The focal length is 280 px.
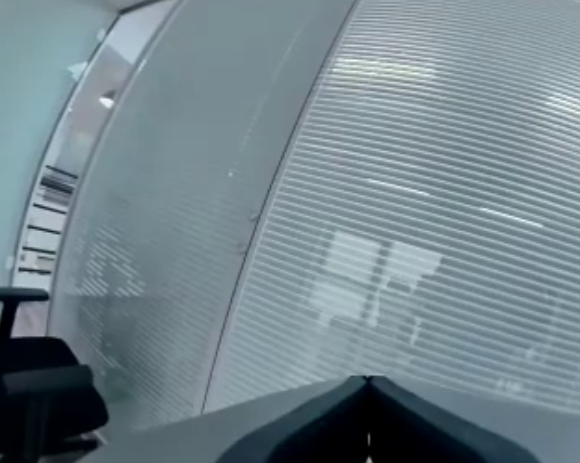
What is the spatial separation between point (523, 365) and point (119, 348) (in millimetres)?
1318

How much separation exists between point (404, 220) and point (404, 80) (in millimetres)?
435

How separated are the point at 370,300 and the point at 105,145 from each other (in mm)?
1456

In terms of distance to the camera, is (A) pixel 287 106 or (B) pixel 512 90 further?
(A) pixel 287 106

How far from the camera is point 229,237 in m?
0.863

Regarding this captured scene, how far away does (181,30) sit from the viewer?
1317 millimetres

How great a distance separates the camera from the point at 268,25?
103.4 centimetres

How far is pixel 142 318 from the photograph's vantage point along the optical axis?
0.974 meters

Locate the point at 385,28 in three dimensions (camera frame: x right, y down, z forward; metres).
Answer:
(0.290, -0.698, 0.800)

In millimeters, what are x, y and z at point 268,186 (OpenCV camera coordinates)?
(-65, -132, 840)

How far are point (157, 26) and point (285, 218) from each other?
5.171 ft

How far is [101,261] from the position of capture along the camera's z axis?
1150 mm

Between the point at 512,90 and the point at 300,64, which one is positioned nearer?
the point at 512,90

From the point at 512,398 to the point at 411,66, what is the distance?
957 millimetres

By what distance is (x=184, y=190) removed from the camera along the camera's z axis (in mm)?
994

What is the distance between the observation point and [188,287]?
0.899 meters

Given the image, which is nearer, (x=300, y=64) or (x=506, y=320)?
(x=506, y=320)

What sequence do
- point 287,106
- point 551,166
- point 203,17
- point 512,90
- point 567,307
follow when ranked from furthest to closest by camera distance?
point 203,17, point 287,106, point 512,90, point 551,166, point 567,307

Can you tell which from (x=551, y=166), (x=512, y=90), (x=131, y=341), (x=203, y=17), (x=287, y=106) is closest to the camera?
(x=551, y=166)

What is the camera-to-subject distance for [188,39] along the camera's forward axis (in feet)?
4.110

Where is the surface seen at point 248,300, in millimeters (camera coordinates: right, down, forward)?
(-121, 192, 792)

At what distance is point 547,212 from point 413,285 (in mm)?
385

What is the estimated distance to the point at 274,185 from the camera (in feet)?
2.729
